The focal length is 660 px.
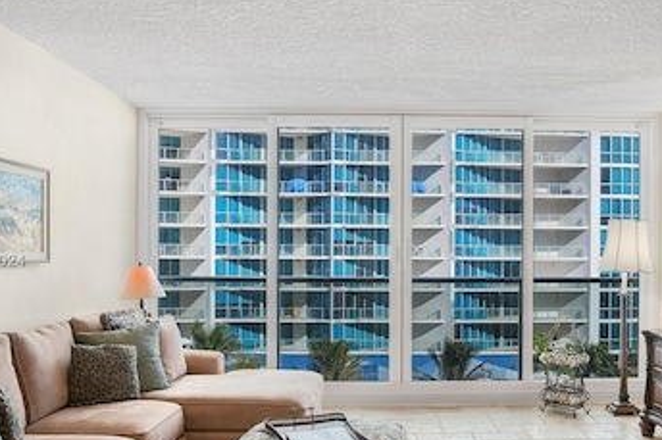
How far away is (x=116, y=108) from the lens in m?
5.47

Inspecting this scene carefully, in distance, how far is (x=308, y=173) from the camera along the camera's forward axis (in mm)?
5885

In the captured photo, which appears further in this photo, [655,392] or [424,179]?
[424,179]

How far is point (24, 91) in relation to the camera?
4.12 metres

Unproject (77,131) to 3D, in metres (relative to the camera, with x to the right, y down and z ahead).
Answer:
(-1.73, -0.60, 4.81)

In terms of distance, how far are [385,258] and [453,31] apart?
2.50 metres

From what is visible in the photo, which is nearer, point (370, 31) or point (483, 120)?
point (370, 31)

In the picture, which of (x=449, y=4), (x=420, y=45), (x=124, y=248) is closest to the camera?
(x=449, y=4)

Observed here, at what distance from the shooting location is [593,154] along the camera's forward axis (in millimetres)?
5722

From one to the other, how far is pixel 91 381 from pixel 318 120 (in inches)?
118

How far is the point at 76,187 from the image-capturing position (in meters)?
4.76

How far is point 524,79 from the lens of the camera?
4652mm

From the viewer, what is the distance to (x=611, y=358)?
5626 millimetres

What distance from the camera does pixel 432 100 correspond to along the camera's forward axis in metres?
5.35

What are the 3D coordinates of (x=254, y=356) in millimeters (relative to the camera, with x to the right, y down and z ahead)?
(-654, 1208, 5819)

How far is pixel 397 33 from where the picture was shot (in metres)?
3.77

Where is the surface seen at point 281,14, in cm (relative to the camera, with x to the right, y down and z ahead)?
(-24, -107, 355)

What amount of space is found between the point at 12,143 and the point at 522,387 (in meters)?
4.29

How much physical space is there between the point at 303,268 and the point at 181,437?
7.68 ft

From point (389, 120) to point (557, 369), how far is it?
2591 millimetres

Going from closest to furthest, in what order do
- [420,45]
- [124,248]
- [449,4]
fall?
[449,4] → [420,45] → [124,248]

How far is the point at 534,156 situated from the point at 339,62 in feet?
7.49

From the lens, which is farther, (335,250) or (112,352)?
(335,250)
